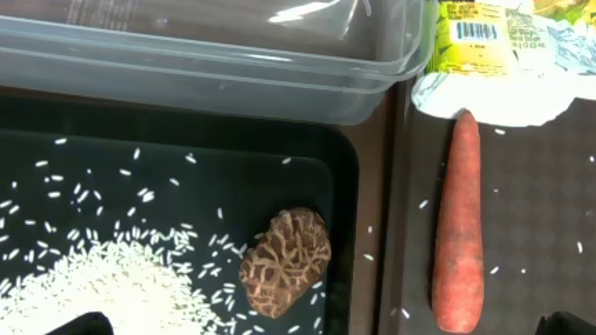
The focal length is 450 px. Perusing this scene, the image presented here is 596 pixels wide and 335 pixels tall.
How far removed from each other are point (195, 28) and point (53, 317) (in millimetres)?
197

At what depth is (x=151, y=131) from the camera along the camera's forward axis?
0.278 metres

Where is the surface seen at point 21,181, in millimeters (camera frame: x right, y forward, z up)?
(-166, 280, -8)

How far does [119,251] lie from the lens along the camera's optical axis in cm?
27.0

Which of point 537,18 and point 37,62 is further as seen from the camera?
point 537,18

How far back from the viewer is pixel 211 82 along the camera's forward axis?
0.233 m

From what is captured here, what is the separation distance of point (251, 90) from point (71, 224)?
137 mm

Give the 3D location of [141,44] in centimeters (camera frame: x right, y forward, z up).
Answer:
(-6.8, 20.2, 5.4)

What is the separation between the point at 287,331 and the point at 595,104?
25.7 cm

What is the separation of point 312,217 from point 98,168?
0.443 feet

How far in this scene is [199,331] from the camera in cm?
25.9

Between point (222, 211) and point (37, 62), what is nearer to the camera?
point (37, 62)

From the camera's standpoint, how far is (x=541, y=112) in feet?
0.931

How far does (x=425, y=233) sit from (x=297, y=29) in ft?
0.528

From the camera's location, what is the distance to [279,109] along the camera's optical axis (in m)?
0.267

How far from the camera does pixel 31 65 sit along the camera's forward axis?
0.243 meters

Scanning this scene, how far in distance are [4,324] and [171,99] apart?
15.7cm

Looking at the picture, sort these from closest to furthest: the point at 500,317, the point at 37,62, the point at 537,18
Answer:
1. the point at 37,62
2. the point at 500,317
3. the point at 537,18

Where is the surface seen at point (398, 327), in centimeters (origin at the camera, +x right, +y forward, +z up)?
(6.0, 26.0, -9.5)

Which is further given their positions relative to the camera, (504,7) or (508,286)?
(504,7)

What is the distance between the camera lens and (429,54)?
0.654 ft

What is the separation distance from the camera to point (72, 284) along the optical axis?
265mm

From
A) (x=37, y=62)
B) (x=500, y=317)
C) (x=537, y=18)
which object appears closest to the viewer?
(x=37, y=62)
